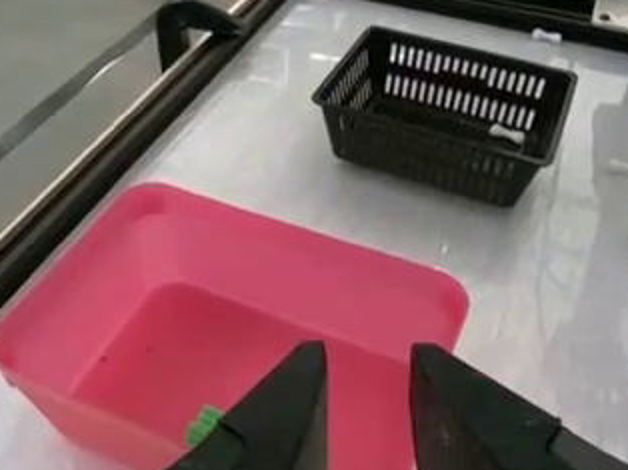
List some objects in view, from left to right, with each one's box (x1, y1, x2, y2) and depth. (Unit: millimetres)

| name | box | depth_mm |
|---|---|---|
| green toy | [186, 404, 224, 448] | 307 |
| black plastic basket | [312, 26, 576, 206] | 484 |

